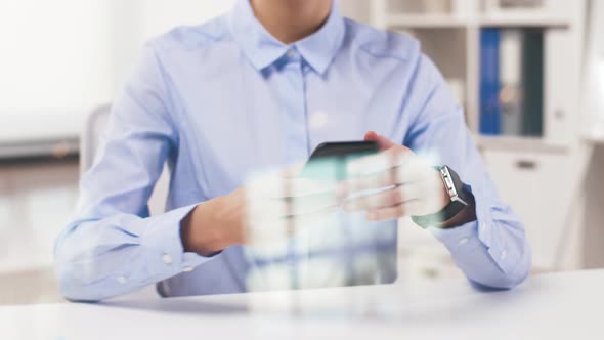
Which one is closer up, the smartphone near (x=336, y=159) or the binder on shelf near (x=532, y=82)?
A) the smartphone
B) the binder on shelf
A
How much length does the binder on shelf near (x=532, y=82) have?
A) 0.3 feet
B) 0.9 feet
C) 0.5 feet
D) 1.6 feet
B
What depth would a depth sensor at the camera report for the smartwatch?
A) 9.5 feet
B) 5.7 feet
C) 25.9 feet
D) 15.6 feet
B
